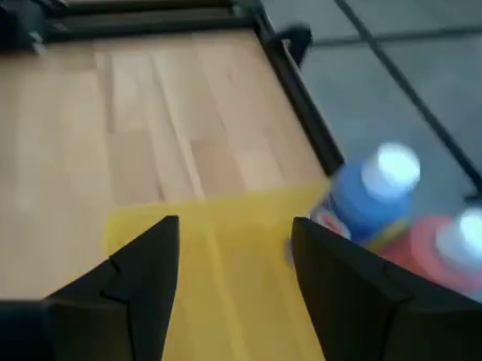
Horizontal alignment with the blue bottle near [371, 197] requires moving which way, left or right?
Right
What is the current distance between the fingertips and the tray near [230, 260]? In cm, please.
Approx. 23.4 centimeters
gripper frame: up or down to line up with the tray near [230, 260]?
Down
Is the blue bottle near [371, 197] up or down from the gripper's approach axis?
Down
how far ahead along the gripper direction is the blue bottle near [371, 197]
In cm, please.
Approx. 10.6 centimeters
